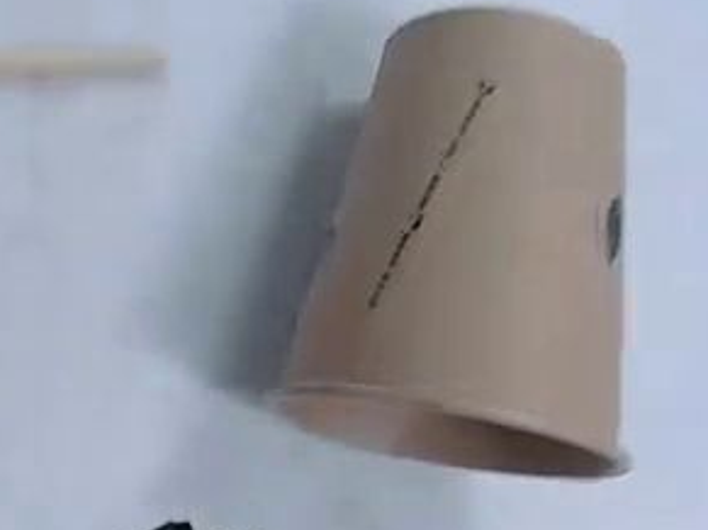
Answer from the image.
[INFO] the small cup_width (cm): 5.7
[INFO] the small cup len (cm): 9.5
